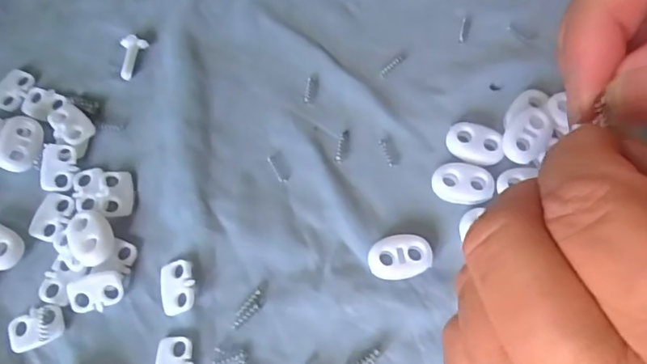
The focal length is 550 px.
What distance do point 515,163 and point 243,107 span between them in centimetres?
10.9

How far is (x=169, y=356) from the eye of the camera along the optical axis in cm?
18.4

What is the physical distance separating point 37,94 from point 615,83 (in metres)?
0.212

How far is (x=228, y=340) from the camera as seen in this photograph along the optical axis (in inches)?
7.42

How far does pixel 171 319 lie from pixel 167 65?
0.349ft

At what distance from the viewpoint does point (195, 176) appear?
0.682ft

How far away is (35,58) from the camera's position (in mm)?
236

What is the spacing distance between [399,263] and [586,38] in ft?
0.306

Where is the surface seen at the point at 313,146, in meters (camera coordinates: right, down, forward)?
(-0.004, -0.014, 0.214)

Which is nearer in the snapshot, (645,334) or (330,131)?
(645,334)

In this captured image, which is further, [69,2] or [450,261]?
[69,2]

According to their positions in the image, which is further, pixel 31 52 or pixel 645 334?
pixel 31 52

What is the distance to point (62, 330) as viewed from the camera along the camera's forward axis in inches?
7.44

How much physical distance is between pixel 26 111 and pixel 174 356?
0.121m

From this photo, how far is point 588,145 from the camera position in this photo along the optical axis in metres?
0.117

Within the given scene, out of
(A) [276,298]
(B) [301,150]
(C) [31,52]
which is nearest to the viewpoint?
(A) [276,298]

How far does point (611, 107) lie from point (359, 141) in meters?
0.098

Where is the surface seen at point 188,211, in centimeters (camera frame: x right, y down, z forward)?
(-5.0, 1.1, 20.4)

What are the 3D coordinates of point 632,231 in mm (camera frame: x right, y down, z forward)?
(54, 9, 96)

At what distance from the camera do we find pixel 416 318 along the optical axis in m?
0.188

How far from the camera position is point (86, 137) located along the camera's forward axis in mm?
217

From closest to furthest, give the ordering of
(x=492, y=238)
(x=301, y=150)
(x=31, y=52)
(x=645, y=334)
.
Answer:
(x=645, y=334), (x=492, y=238), (x=301, y=150), (x=31, y=52)

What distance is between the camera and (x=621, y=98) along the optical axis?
0.134 metres
